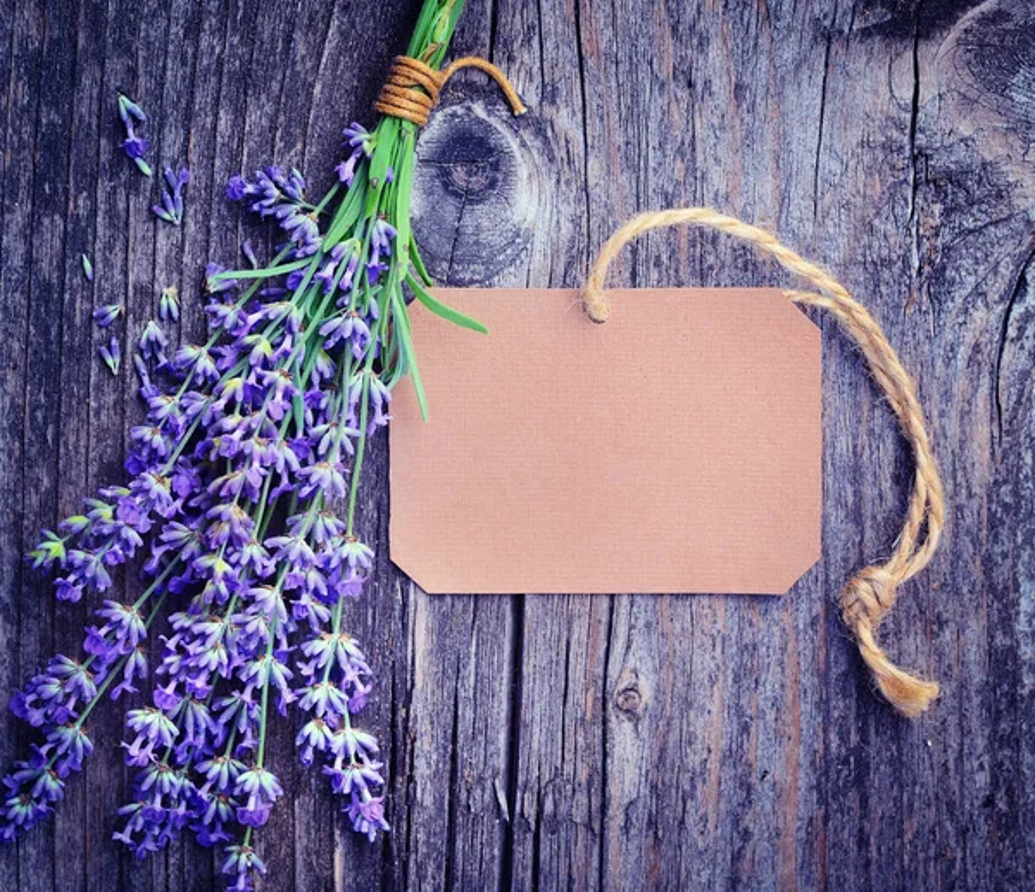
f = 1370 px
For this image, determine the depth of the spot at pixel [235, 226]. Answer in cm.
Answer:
26.2cm.
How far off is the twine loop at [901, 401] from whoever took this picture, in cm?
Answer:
26.2cm.
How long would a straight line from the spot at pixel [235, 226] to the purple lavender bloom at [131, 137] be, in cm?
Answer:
2.5cm.
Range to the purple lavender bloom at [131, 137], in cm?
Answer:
25.9cm.
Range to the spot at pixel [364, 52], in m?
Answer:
0.260m.
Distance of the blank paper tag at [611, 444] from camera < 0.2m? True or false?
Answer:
False.
